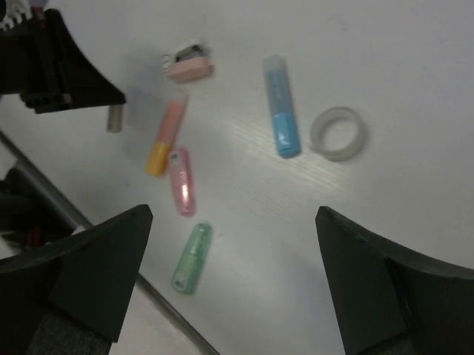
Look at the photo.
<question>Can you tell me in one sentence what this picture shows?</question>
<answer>A dim view from above of a pale tabletop with several colorful marker-like items, a whitish ring that looks like a roll of tape and a small pink object, with dark gripper fingers at the bottom and another dark, pointed shape at the upper left.</answer>
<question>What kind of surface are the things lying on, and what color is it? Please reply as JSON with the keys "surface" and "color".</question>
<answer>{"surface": "tabletop", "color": "white or light grey"}</answer>
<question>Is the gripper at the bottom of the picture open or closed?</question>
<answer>Open</answer>
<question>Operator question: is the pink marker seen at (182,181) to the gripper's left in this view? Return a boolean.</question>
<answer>True</answer>
